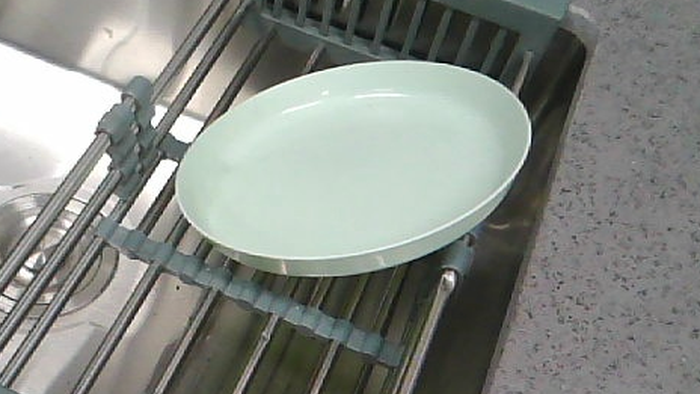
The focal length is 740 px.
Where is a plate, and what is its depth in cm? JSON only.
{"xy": [350, 169], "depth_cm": 41.3}
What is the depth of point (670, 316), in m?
0.325
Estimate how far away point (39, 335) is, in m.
0.359
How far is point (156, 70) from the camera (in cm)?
57.8
